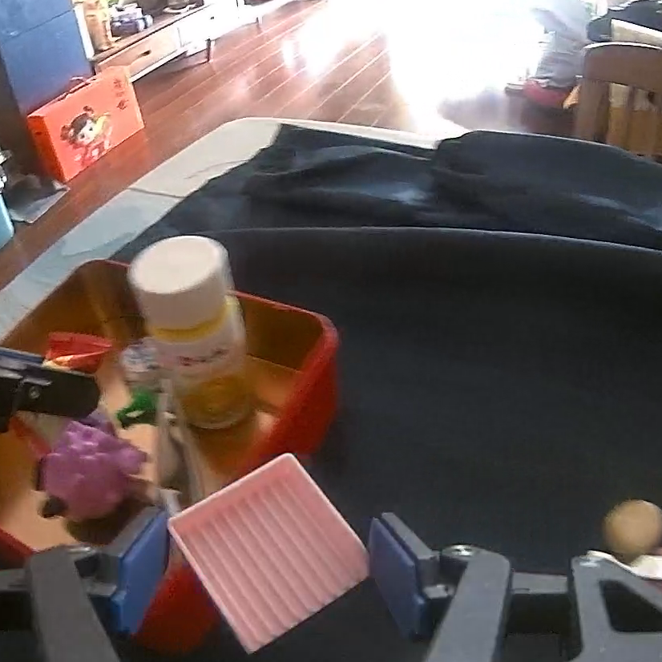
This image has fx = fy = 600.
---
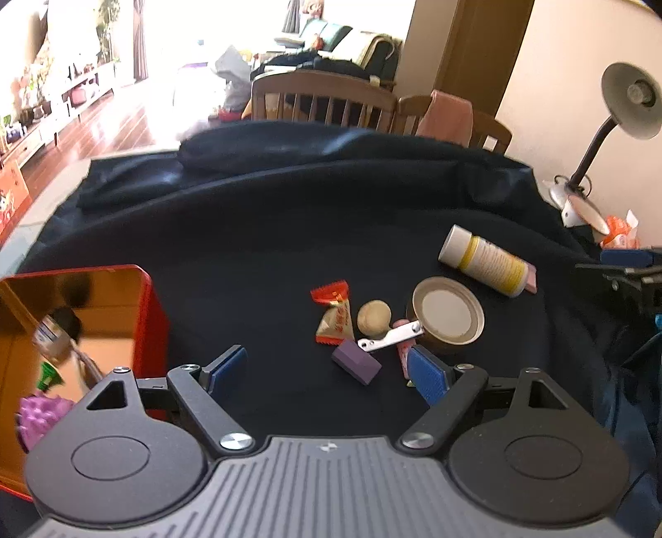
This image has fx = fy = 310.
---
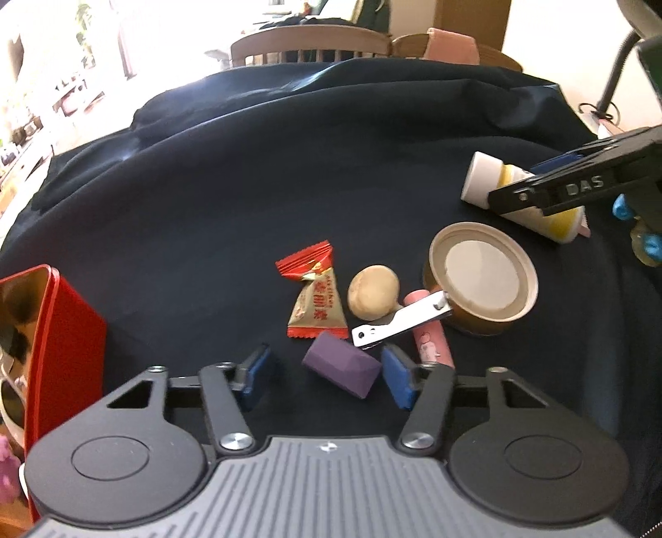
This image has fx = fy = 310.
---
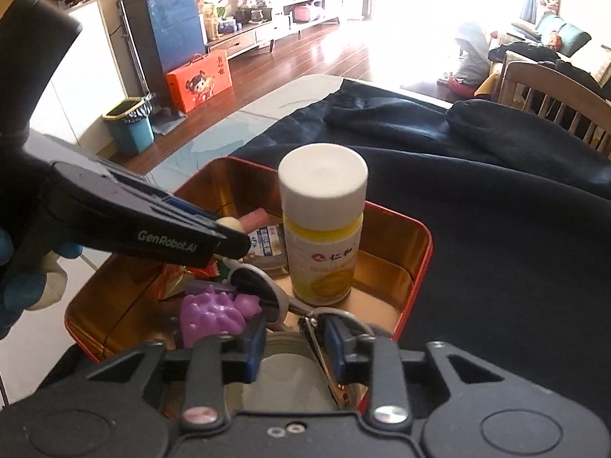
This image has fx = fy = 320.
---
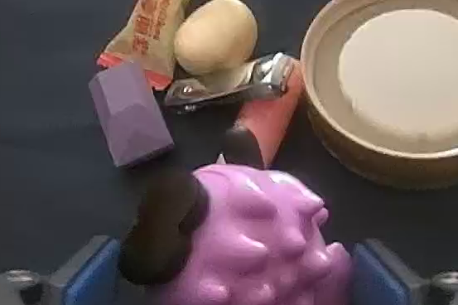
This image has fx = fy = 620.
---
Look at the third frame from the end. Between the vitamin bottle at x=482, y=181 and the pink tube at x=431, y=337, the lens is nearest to the pink tube.
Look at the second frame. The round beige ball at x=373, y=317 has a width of 29 mm.
